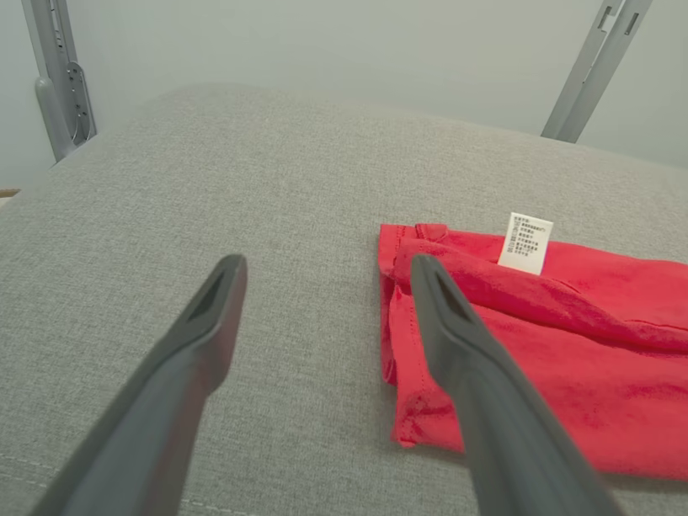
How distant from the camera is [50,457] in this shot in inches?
7.12

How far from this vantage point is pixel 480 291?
0.238 meters

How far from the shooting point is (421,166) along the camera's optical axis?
0.381 metres

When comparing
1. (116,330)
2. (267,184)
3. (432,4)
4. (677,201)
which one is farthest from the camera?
(432,4)

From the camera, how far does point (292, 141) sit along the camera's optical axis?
1.265 feet

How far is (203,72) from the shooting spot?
798mm

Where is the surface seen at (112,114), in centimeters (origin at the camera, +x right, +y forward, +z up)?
(-52.1, 87.8, 32.4)

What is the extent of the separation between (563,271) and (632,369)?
80 mm

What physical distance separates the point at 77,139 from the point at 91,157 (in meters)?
0.651

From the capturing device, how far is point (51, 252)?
0.247m

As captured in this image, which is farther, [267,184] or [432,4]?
[432,4]

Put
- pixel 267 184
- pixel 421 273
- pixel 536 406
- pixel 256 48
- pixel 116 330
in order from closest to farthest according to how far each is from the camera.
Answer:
pixel 536 406
pixel 421 273
pixel 116 330
pixel 267 184
pixel 256 48

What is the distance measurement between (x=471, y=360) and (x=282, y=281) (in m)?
0.187

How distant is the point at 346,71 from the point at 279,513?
2.487 ft

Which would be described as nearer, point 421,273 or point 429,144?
point 421,273

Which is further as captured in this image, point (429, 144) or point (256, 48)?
point (256, 48)

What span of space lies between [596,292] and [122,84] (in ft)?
3.060

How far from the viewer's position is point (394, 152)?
0.396m

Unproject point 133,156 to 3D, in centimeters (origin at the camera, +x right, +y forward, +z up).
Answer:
(-18.2, 34.2, 8.9)

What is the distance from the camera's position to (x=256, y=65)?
2.568ft

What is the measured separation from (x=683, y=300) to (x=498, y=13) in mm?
614

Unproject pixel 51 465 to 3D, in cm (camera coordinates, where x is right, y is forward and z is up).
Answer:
(-13.5, 18.0, -9.6)

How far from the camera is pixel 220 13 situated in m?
0.730
